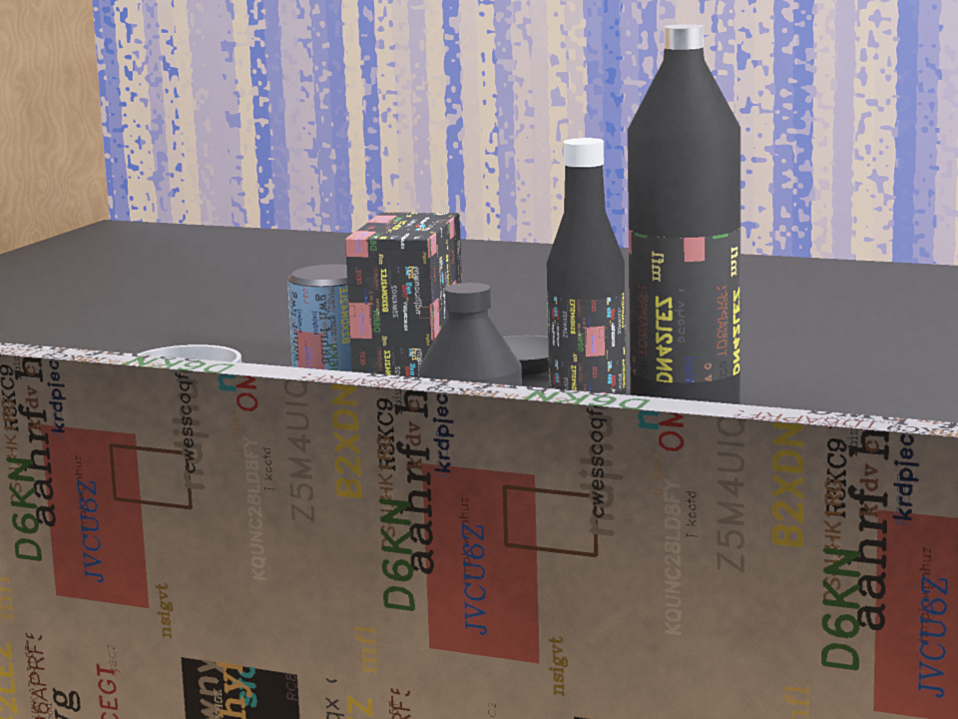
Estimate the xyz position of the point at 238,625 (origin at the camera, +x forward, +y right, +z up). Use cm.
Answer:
(100.4, -12.2, -13.5)

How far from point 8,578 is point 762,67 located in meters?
2.929

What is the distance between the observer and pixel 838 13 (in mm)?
3700

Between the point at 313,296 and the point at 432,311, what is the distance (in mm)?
119

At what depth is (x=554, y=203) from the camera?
13.330 ft

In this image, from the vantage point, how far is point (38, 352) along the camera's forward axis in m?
1.022

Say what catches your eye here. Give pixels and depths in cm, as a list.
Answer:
- bottle [685,232]: 151.2 cm

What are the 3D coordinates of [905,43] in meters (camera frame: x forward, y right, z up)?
(3.658, 0.789, 0.584)

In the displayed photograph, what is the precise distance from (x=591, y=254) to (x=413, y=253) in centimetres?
13.4

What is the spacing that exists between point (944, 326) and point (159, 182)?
114.84 inches

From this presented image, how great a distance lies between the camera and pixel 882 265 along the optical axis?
2114 millimetres

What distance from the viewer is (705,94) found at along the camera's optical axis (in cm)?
150.3

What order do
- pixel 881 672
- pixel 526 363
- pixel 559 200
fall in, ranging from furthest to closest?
pixel 559 200 → pixel 526 363 → pixel 881 672

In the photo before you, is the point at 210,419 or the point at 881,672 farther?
the point at 210,419

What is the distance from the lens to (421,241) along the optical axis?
4.853ft

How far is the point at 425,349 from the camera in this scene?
150.0 centimetres

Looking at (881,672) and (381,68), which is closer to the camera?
(881,672)

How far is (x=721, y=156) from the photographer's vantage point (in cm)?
150.4
